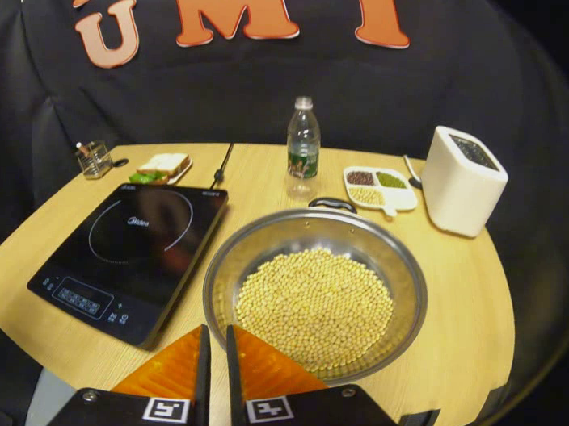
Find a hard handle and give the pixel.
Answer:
[332,203]

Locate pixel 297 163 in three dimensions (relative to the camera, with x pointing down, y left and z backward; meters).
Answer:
(-0.102, -0.026, -0.478)

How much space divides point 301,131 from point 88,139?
2.489ft

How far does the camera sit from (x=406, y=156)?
763 mm

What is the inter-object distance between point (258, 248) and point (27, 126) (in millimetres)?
936

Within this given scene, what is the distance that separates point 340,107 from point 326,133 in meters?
0.102

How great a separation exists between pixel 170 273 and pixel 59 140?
0.802 m

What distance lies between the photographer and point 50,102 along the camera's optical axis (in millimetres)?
565

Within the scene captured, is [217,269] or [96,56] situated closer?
[217,269]

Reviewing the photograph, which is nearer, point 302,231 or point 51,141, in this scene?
point 302,231

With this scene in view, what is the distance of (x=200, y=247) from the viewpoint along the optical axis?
37.3 cm

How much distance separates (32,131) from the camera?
1.888ft

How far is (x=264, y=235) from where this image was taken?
0.398m

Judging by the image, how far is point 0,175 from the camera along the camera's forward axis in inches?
22.21

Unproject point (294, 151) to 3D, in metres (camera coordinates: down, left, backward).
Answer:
(-0.125, -0.023, -0.468)

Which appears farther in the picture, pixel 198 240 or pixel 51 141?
pixel 51 141

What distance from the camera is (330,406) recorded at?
0.062 metres

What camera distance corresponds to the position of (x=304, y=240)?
422 mm
